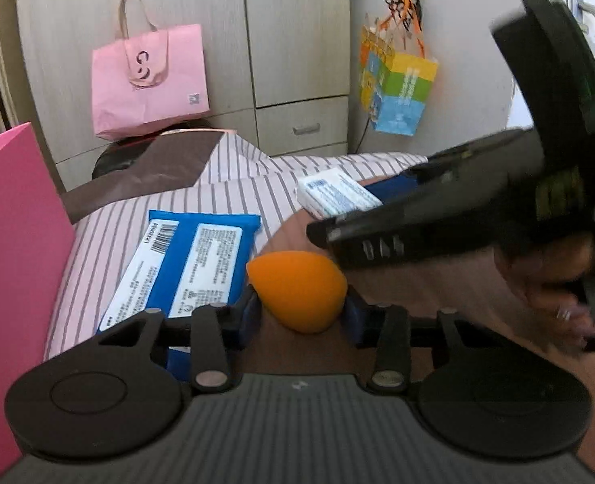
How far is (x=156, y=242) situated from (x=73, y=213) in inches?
7.16

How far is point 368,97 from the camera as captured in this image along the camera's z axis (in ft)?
2.193

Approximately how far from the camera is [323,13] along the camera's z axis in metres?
0.743

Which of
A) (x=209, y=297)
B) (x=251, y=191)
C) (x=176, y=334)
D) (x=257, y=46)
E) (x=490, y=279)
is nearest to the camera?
(x=176, y=334)

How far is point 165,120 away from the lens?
0.659m

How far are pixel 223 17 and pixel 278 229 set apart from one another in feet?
2.573

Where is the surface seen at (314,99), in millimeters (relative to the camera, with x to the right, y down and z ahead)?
(59, -480, 941)

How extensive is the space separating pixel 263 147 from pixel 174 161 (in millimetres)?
659

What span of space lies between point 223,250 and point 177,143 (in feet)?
0.925

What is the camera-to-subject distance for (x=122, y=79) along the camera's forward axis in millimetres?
587

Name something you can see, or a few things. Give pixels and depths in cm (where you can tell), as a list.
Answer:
- tissue pack (335, 194): 21.6 cm
- pink paper bag (149, 81): 61.0 cm
- blue wipes pack (198, 263): 17.5 cm
- pink box (12, 275)
- colourful hanging bag (399, 89): 55.2 cm
- orange egg-shaped sponge (297, 283): 13.2 cm

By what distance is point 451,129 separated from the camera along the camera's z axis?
1.837 feet

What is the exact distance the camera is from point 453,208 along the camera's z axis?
9.3cm

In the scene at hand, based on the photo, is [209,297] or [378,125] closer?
[209,297]

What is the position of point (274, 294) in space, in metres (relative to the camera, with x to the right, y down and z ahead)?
(-0.010, 0.024, 0.134)

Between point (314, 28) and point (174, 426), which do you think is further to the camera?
point (314, 28)

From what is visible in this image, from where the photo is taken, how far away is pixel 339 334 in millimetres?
157

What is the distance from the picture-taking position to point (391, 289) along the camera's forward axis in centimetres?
17.9
